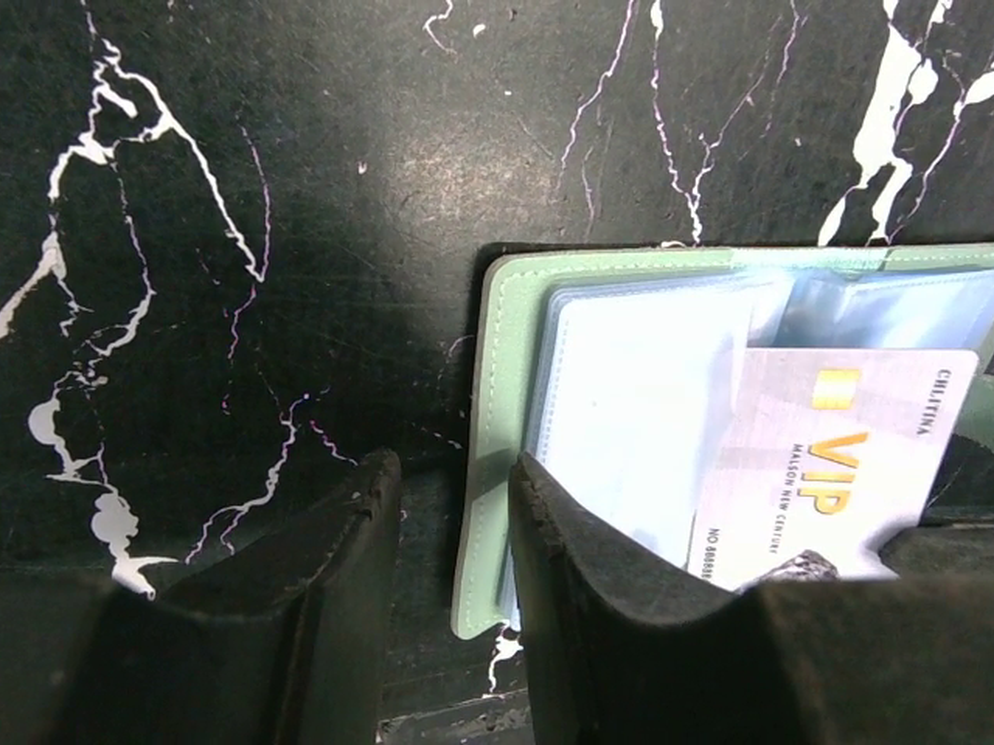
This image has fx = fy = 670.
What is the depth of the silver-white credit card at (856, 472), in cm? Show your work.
Physical span ≈ 5.1 cm
Opposite edges: (730, 430), (926, 496)
Span in the image = √((926 - 730)² + (496 - 430)²) = 207 px
Distance = focal length · physical span / span in the image = 670 · 5.1 / 207 = 16.5 cm
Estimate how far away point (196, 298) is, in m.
0.118
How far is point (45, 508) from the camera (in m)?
0.130
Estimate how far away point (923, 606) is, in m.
0.033
